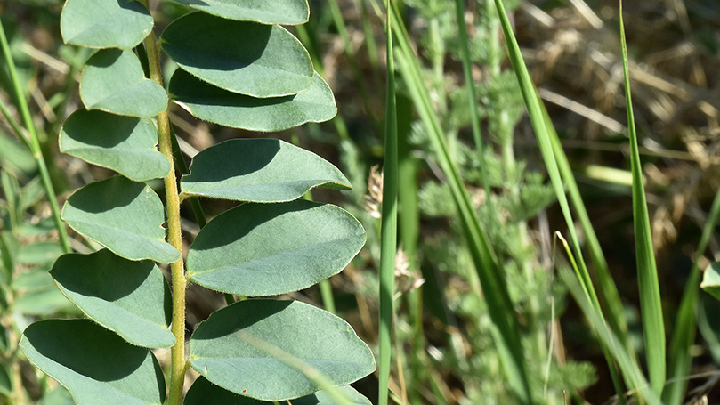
The green leaflet at pixel [271, 345]: how wide (millimetres)? 15 mm
How long do you think the green leaflet at pixel [271, 345] is (millimetres)? 27 mm
